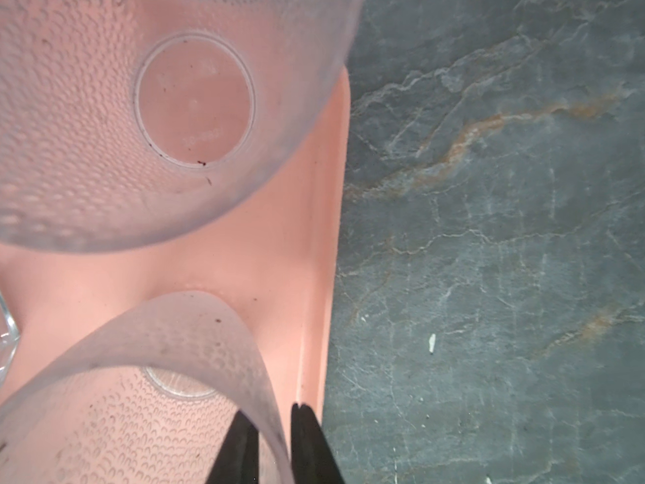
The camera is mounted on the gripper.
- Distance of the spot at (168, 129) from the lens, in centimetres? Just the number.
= 12.7
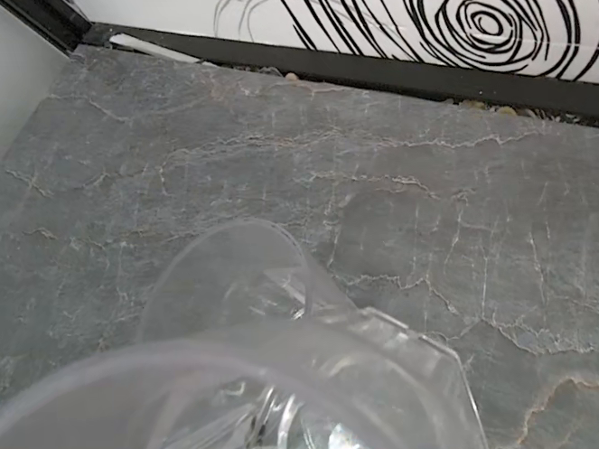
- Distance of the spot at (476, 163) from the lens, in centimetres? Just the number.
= 34.4
